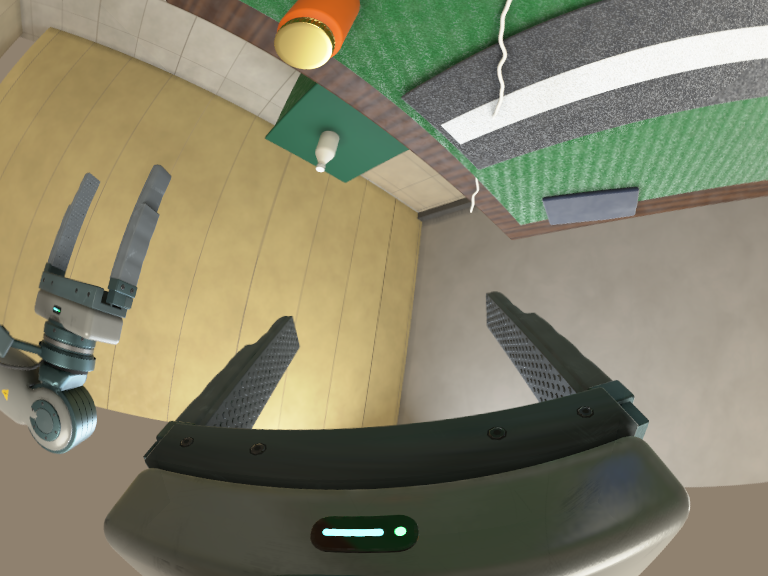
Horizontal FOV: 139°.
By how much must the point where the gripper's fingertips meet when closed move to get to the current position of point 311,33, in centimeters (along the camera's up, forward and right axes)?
(39.0, 13.8, -10.9)

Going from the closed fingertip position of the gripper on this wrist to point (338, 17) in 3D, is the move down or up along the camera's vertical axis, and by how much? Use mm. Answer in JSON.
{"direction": "up", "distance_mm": 433}

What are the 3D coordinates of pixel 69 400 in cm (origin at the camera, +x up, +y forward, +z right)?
(-10.5, 17.7, -29.4)

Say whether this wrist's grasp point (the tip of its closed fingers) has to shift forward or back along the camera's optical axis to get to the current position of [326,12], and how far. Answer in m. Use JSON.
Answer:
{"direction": "forward", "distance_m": 0.128}

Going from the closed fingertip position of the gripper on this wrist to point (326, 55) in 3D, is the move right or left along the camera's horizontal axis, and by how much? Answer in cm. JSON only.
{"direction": "left", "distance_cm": 9.1}

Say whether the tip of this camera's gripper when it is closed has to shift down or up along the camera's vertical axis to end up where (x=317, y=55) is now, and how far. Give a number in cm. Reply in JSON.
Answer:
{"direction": "up", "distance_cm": 37.8}

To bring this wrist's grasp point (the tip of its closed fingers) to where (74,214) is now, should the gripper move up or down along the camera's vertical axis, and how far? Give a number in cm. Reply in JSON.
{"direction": "up", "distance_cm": 10.9}

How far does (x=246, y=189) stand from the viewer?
1.650 m

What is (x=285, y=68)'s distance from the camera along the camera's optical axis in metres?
1.340

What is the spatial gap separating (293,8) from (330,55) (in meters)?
0.105

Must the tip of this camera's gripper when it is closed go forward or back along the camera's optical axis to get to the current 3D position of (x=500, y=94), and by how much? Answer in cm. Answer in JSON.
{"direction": "forward", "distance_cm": 33.2}

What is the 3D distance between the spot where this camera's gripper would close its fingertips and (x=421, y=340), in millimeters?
2207

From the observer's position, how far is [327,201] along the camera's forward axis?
2050 mm

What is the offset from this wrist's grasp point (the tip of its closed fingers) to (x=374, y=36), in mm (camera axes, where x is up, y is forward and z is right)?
(524, 285, -23)

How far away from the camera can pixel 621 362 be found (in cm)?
130.3

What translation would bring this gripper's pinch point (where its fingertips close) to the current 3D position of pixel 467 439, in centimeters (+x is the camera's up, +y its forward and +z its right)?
(-1.2, -14.2, 1.5)

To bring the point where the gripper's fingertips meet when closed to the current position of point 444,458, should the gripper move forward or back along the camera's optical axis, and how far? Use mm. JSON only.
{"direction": "back", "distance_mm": 147}

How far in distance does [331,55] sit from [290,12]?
100 mm

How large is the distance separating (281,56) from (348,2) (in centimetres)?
15.1

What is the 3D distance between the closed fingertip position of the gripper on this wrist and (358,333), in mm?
1946
